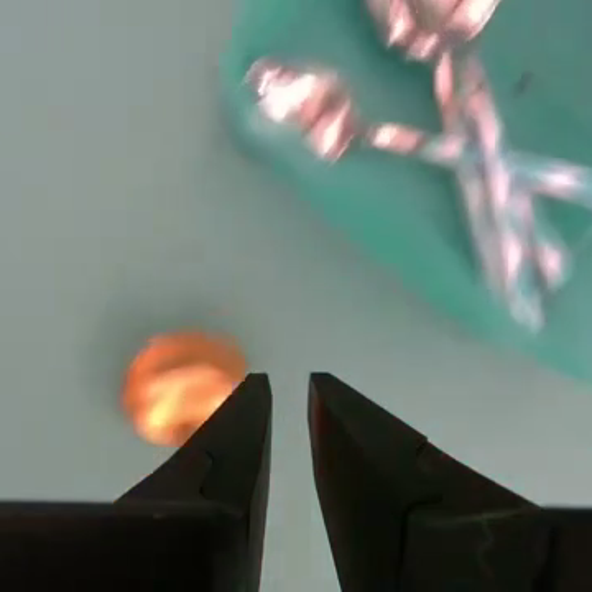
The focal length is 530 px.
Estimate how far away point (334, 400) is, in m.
0.090
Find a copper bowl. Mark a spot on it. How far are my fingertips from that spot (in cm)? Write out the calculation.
Where the fingertips would meet: pixel (286, 394), depth ≈ 11.0 cm
Copper bowl: pixel (180, 382), depth ≈ 21.5 cm
Ahead = object depth - fingertip depth = 21.5 - 11.0 = 10.5 cm
Right of the fingertips ≈ -3.3 cm
Down from the fingertips ≈ 1.4 cm
Distance = sqrt(ahead^2 + right^2 + down^2) = sqrt(10.5^2 + (-3.3)^2 + 1.4^2) = 11.1 cm
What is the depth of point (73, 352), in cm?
22.6
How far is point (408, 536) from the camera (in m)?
0.058
